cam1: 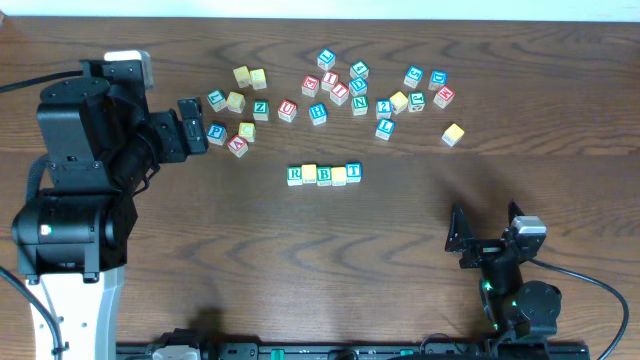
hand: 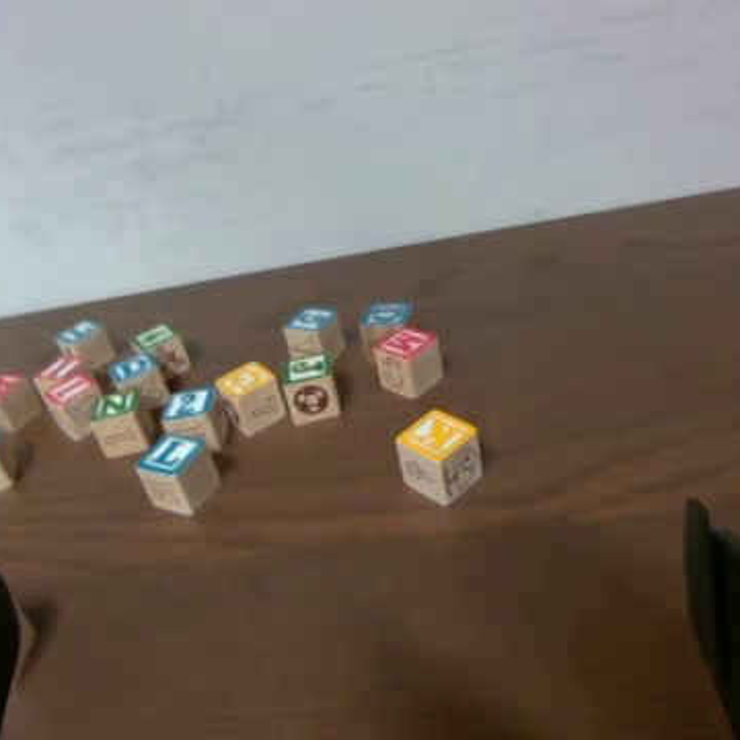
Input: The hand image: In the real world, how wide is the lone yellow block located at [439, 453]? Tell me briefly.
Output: 4.6cm wide.
